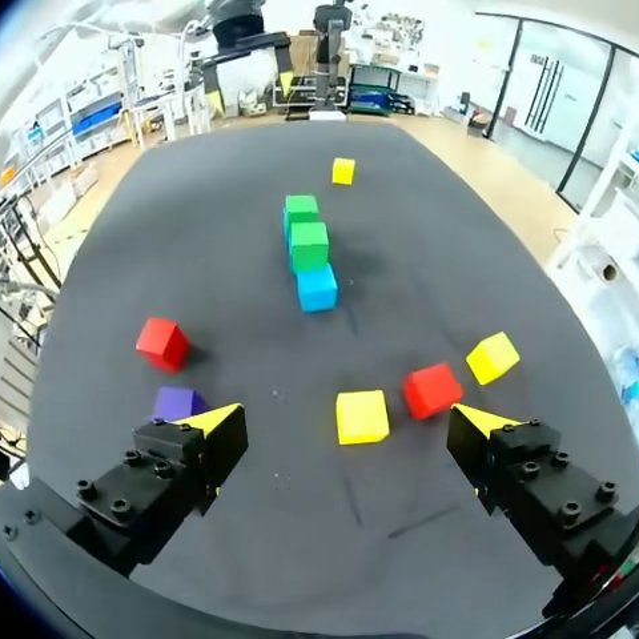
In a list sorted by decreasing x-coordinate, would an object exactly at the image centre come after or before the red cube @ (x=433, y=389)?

after

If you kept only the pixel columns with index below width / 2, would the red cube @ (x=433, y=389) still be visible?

no

